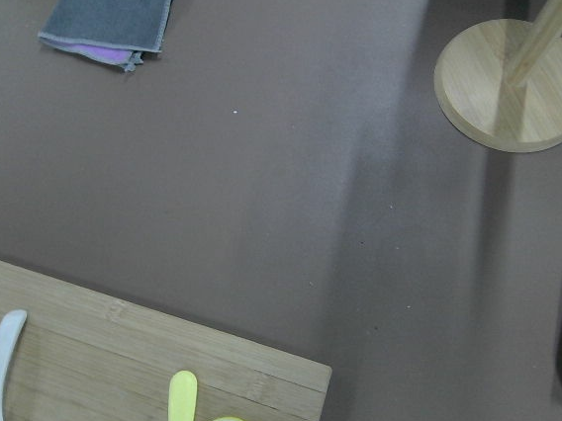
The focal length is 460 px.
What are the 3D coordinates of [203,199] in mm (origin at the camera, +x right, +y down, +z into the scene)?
(-73, -11, 434)

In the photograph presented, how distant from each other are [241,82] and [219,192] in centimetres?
12.3

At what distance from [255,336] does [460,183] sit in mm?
233

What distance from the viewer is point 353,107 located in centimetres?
45.7

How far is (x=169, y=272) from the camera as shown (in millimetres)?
412

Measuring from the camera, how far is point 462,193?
16.46 inches

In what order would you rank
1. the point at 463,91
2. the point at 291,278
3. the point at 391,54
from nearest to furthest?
1. the point at 291,278
2. the point at 463,91
3. the point at 391,54

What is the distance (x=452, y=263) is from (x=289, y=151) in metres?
0.183

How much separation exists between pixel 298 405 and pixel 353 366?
0.056m

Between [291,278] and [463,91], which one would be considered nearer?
[291,278]

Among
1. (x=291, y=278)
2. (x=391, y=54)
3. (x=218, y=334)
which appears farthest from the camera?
(x=391, y=54)

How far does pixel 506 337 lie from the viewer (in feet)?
1.221

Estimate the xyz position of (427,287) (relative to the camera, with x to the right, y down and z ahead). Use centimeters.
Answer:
(12.7, 6.6, 39.1)

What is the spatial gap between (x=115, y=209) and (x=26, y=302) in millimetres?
109

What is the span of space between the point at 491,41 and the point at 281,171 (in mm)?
252

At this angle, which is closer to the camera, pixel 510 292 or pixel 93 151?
pixel 510 292

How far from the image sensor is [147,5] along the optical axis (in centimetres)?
50.5

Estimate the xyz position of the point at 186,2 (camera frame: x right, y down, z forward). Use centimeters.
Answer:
(-10.5, -23.3, 51.7)

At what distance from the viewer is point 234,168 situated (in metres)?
0.443

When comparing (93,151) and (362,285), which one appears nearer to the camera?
(362,285)

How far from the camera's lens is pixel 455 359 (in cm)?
36.9

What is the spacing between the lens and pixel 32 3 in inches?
20.94

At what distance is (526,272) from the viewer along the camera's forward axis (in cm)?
38.9
